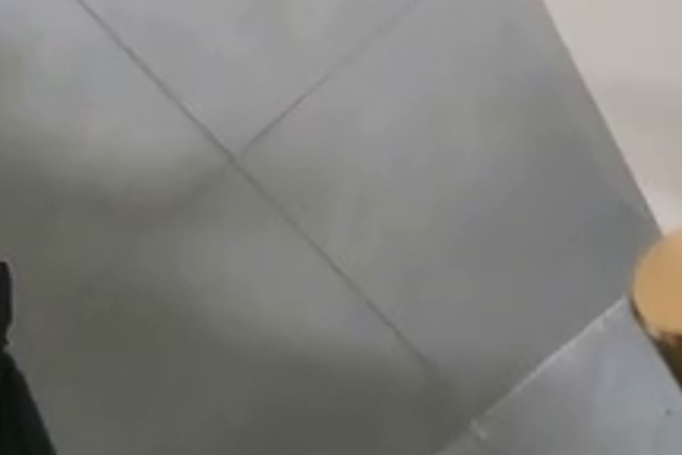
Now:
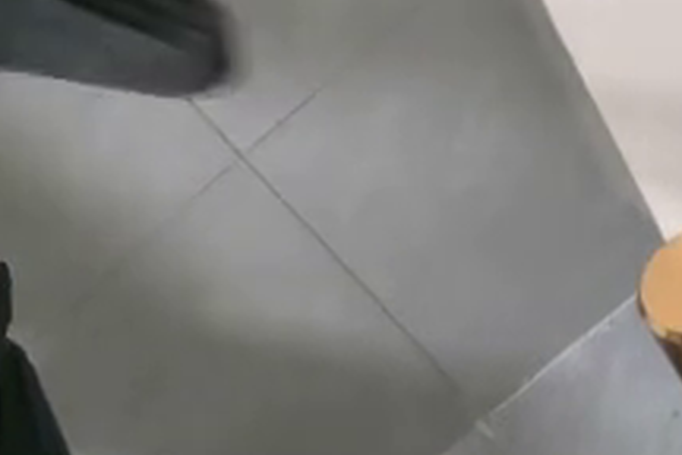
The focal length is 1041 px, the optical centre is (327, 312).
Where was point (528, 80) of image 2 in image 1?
[522, 79]
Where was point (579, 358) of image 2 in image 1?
[573, 358]
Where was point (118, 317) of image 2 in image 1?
[108, 319]
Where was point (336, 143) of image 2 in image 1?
[328, 143]
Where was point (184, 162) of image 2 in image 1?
[175, 163]
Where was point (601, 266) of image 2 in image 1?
[593, 265]
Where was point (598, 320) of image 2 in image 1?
[591, 320]
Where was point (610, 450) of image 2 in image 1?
[605, 451]
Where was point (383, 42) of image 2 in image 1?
[375, 41]
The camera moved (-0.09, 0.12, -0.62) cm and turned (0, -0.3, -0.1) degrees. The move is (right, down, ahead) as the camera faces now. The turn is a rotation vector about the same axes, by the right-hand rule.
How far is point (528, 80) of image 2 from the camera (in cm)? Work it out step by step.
Match in image 1: (522, 79)
Lens distortion: small
Corrected for the turn = (522, 79) rotated by (0, 0.3, 0.1) degrees = (528, 79)
Parallax in y = 79 - 80 = -1 px, too small to triangulate
Depth ≈ 68.7 cm
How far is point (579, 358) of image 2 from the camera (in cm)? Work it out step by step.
Match in image 1: (573, 358)
Lens distortion: small
Corrected for the turn = (573, 358) rotated by (0, 0.3, 0.1) degrees = (579, 358)
Parallax in x = 579 - 579 = 0 px, too small to triangulate
Depth ≈ 87.3 cm
